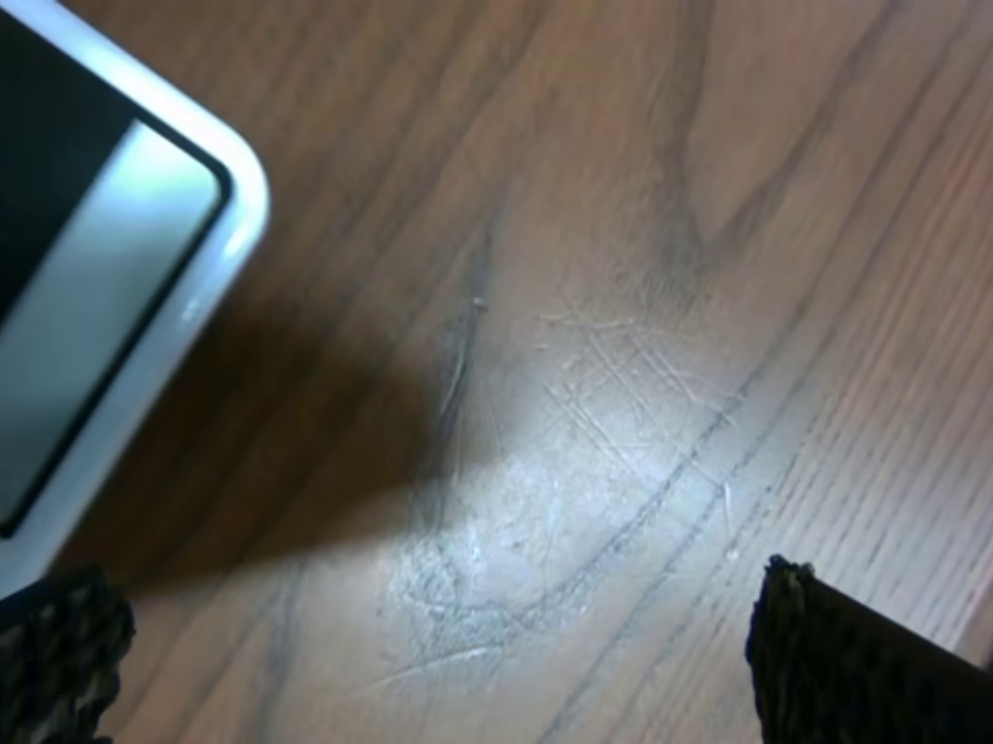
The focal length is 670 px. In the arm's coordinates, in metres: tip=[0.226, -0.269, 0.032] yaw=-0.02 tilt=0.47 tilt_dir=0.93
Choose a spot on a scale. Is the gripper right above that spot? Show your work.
Scale: at (23, 199)
Going straight down, the gripper lands at: (379, 519)
Gap right in the picture: about -0.057 m
Gap up in the picture: about 0.058 m
Picture right, in the arm's axes = (cos(yaw), sin(yaw)) = (cos(-0.02), sin(-0.02)) = (1.000, -0.020)
Picture up, in the arm's axes = (-sin(yaw), cos(yaw)) = (0.020, 1.000)
Move = gap right * picture right + gap up * picture up = -0.057 * (1.000, -0.020) + 0.058 * (0.020, 1.000) = (-0.056, 0.059) m
New position = tip + move = (0.226, -0.269) + (-0.056, 0.059) = (0.170, -0.210) m
Length of the move = sqrt((-0.056)^2 + 0.059^2) = 0.081 m
Lined up (within 0.02 m)? 0.081 >= 0.02, so no
